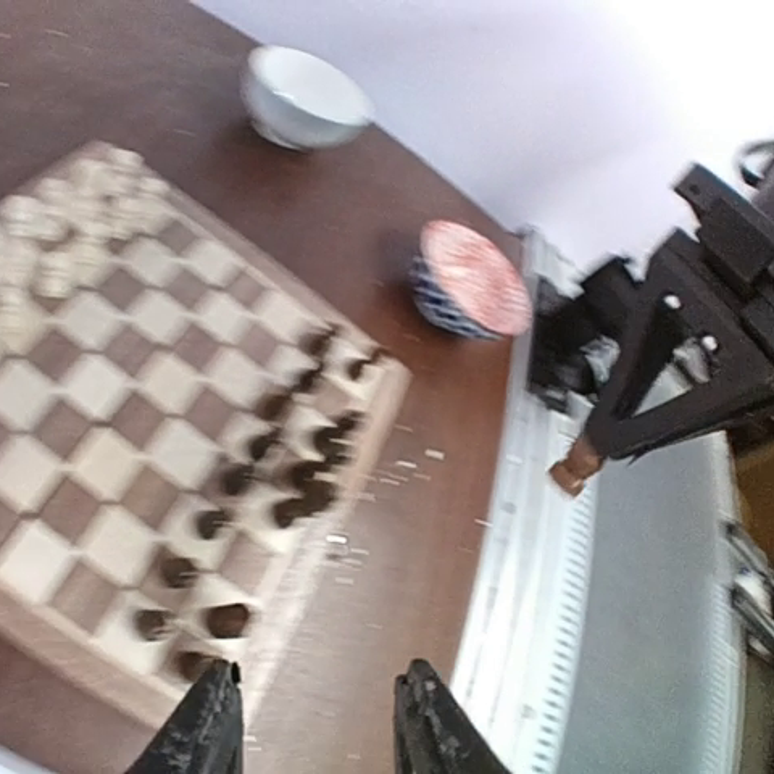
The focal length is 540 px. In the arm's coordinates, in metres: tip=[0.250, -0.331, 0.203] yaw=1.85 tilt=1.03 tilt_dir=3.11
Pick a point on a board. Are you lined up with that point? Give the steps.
Board: pixel (44, 476)
Where the gripper would land if lowered straight down: (149, 679)
Error right in the picture ~ -0.064 m
Error up in the picture ~ 0.087 m
Picture right, in the arm's axes = (cos(yaw), sin(yaw)) = (cos(1.85), sin(1.85)) = (-0.276, 0.961)
Picture up, in the arm's axes = (-sin(yaw), cos(yaw)) = (-0.961, -0.276)
Move = error right * picture right + error up * picture up = -0.064 * (-0.276, 0.961) + 0.087 * (-0.961, -0.276) = (-0.066, -0.086) m
New position = tip + move = (0.250, -0.331) + (-0.066, -0.086) = (0.184, -0.417) m
Distance to move = sqrt((-0.066)**2 + (-0.086)**2) = 0.108 m
Lined up (within 0.02 m)? 0.108 >= 0.02, so no
